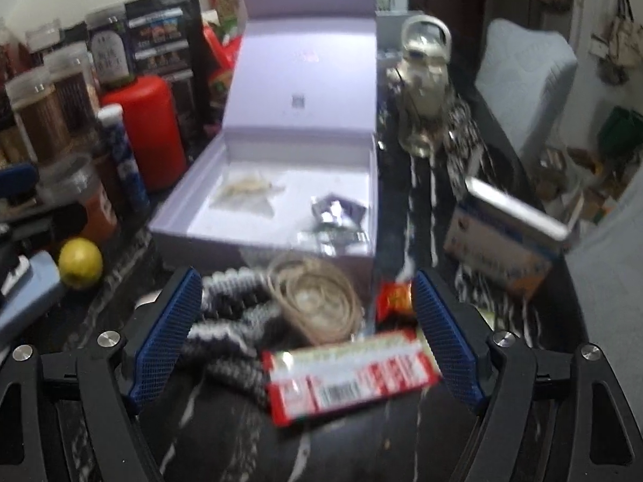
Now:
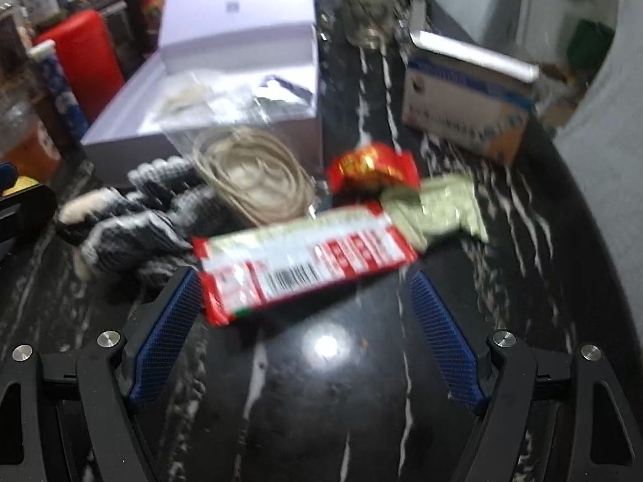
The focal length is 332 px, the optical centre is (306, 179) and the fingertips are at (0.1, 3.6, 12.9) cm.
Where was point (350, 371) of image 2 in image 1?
[373, 462]
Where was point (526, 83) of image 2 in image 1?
[557, 240]
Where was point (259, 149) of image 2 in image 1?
[324, 278]
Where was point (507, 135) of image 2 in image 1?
[530, 278]
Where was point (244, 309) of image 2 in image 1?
[301, 415]
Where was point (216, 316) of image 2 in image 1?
[279, 418]
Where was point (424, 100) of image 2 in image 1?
[465, 237]
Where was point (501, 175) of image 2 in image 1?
[518, 308]
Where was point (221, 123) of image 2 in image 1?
[293, 251]
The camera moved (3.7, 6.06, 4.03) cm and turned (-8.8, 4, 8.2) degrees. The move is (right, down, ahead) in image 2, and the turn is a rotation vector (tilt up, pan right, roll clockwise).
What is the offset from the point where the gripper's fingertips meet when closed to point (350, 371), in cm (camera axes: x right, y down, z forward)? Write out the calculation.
Same point in image 1: (373, 462)
Lens distortion: too large to triangulate
Depth ≈ 16.2 cm
Right of the camera ≈ 2.4 cm
Down from the camera ≈ 10.7 cm
From the fingertips = (right, down, depth) - fingertips = (2.4, 10.7, 16.2) - (0.1, 3.6, 12.9) = (2.3, 7.1, 3.3) cm
Would the fingertips close on that exact spot? no
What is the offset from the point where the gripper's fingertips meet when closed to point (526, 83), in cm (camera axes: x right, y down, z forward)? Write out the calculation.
Same point in image 1: (557, 240)
Lens distortion: too large to triangulate
Depth ≈ 20.6 cm
Right of the camera ≈ 16.8 cm
Down from the camera ≈ -7.4 cm
From the fingertips = (right, down, depth) - fingertips = (16.8, -7.4, 20.6) - (0.1, 3.6, 12.9) = (16.7, -11.0, 7.7) cm
Would the fingertips close on that exact spot? no
